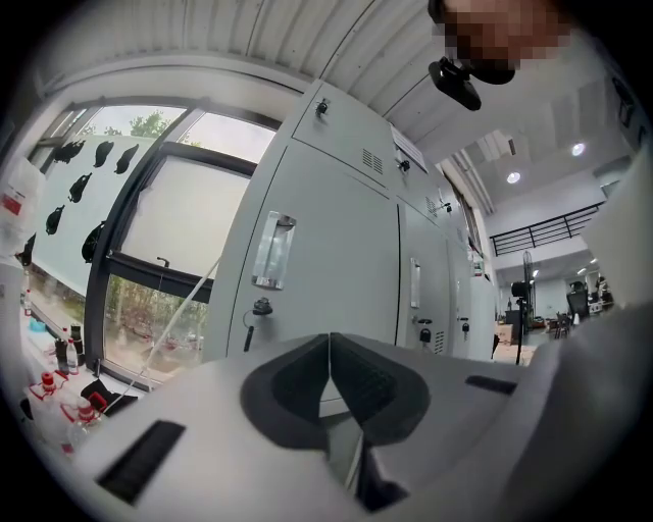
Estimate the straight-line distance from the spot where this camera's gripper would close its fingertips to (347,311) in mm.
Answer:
132

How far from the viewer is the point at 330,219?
254 millimetres

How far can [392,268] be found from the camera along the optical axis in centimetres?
30.4

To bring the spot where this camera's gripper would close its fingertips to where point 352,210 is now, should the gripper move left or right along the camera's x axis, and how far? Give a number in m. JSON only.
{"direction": "right", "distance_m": 0.040}

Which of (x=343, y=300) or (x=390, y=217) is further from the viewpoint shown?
(x=390, y=217)

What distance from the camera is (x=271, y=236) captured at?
0.664 feet

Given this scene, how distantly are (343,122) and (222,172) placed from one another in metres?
0.92

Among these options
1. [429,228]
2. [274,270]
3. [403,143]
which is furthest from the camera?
[403,143]

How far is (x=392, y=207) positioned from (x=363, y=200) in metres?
0.09

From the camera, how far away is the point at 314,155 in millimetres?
269

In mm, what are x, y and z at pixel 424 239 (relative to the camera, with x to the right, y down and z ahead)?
(275, -54, 387)

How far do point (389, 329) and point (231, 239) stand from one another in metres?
0.31

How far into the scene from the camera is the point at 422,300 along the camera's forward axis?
32.1cm

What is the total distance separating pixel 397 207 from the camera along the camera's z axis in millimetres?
360

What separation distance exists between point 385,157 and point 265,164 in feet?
1.18

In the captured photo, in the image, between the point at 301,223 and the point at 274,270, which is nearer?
the point at 274,270

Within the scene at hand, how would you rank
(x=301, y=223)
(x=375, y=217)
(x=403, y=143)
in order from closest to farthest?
(x=301, y=223) < (x=375, y=217) < (x=403, y=143)

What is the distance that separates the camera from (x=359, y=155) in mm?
336

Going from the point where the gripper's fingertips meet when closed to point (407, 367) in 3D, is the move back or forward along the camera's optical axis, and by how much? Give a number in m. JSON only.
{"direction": "back", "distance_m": 0.057}

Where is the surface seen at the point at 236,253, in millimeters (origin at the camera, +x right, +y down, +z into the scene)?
(-115, -6, 177)

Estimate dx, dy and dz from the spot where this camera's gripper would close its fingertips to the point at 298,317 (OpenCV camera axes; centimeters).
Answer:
(-4.7, 2.7, 8.9)

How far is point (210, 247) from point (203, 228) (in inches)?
4.81

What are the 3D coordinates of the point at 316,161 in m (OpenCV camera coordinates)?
(-0.020, -0.188, 0.268)

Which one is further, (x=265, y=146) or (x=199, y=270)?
(x=265, y=146)

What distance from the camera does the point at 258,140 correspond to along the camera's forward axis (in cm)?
104.8

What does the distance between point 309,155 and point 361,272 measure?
243 millimetres

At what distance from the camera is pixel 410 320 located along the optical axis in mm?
278
